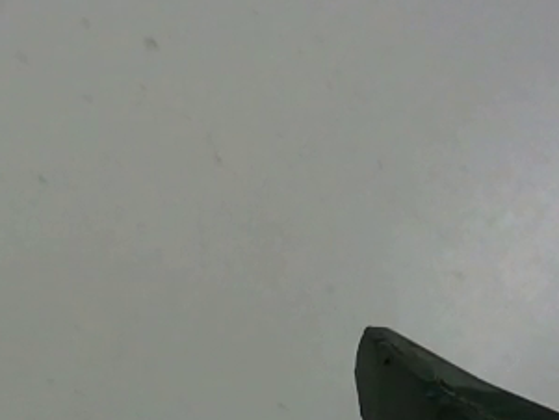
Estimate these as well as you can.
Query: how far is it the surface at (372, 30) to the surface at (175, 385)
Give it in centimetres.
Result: 20.6
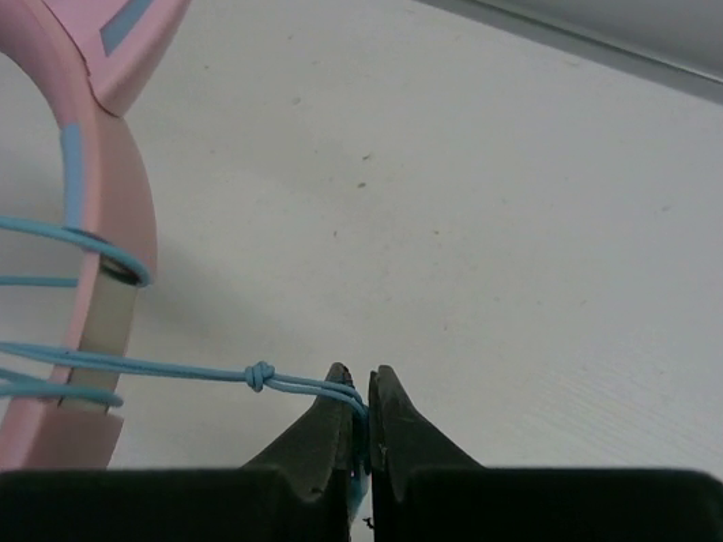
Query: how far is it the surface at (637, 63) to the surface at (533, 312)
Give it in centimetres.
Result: 26.9
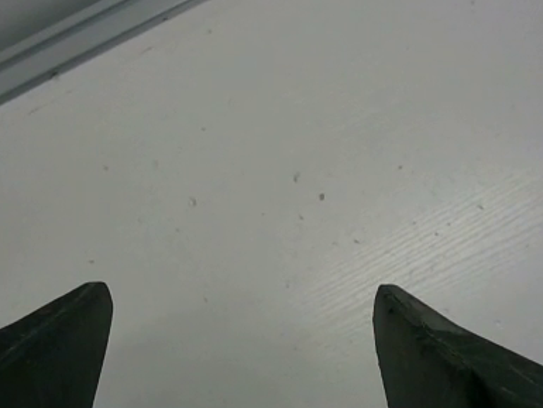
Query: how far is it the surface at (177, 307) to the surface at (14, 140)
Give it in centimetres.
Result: 20.8
